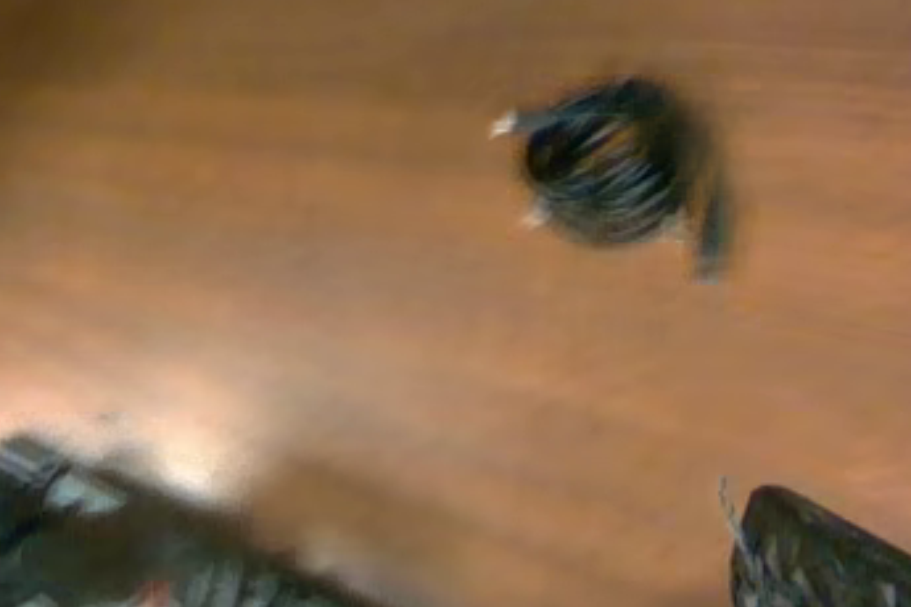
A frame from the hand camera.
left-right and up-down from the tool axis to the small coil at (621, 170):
right by 0.161m, down by 0.108m
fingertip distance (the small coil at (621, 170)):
0.422m
